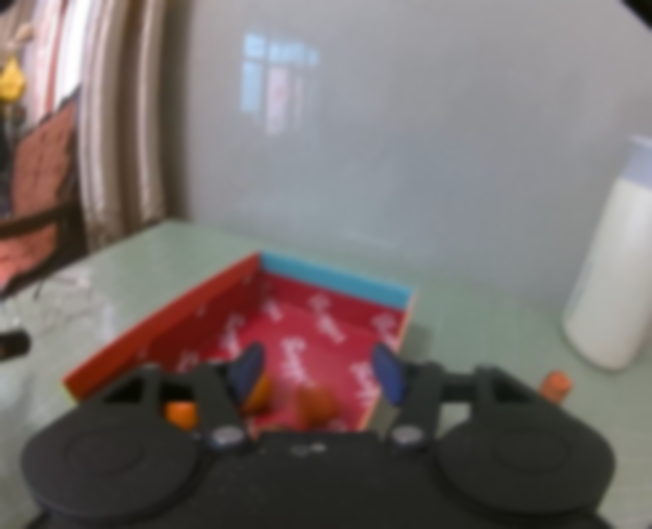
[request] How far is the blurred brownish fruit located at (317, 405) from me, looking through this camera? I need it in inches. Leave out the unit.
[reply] 8
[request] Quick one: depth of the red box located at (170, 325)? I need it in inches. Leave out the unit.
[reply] 9
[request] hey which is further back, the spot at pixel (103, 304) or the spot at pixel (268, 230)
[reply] spot at pixel (268, 230)
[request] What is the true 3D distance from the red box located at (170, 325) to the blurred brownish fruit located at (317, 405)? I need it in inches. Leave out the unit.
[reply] 5
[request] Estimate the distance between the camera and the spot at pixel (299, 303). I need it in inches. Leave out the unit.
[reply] 12
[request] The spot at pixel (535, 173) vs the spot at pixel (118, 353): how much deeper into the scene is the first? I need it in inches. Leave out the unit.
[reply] 5
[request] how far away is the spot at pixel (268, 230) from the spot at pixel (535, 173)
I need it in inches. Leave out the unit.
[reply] 17
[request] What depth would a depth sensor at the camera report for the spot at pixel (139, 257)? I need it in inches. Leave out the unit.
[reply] 16
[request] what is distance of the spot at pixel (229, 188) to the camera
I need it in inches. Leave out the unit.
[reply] 21
